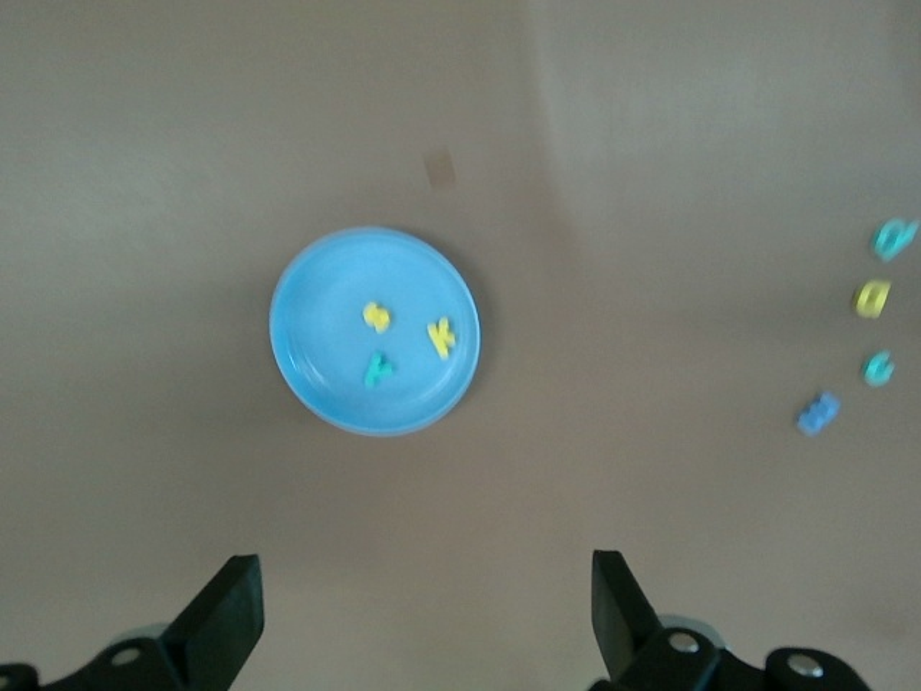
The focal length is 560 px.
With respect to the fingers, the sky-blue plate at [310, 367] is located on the left.
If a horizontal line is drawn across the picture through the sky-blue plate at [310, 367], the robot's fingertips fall below it.
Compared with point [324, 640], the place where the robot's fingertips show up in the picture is higher.
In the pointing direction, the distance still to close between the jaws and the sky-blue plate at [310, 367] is 0.388m.
